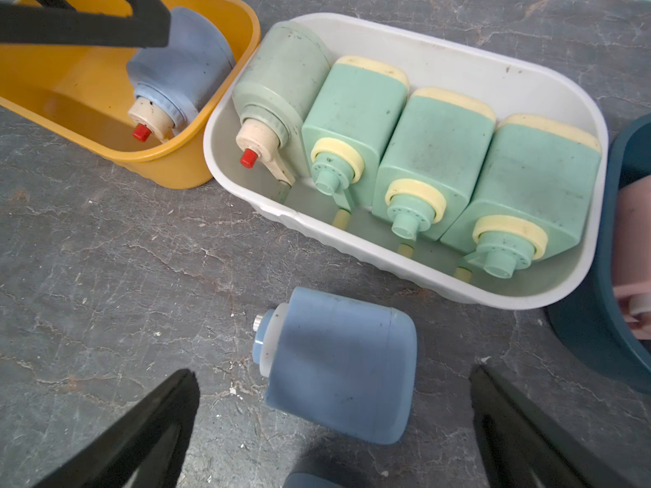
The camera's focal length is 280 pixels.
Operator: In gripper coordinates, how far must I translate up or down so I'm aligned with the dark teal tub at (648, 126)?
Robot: The gripper should go 7 centimetres up.
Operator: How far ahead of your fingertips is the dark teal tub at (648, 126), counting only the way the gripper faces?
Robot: Still 13 centimetres.
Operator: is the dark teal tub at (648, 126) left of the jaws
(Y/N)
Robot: N
